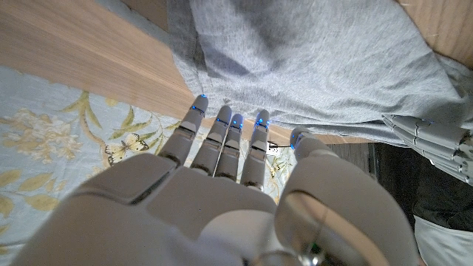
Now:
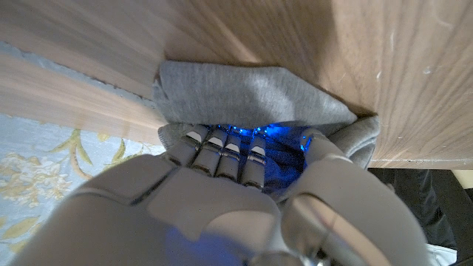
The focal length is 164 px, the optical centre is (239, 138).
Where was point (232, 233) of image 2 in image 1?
moved
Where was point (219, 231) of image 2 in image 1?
moved
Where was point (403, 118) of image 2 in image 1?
out of view
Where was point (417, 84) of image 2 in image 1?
out of view
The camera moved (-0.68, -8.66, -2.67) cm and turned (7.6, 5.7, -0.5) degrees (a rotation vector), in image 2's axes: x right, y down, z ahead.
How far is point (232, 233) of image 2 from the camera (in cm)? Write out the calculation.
Match in image 1: it moved, so can't triangulate
Estimated depth ≈ 5.6 cm
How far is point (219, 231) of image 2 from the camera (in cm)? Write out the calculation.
Match in image 1: it moved, so can't triangulate
Estimated depth ≈ 5.6 cm
